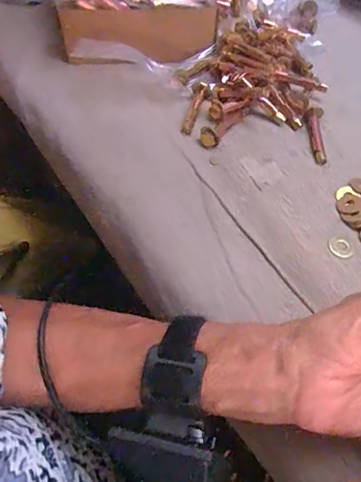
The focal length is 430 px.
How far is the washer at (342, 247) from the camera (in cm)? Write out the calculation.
Edges: (328, 248), (353, 248)
Real span ≈ 2.0 cm
Span in pixels = 353 − 328 = 25 px
Distance from the camera = focal length × real span / span in pixels = 430 × 2.0 / 25 = 34.4 cm
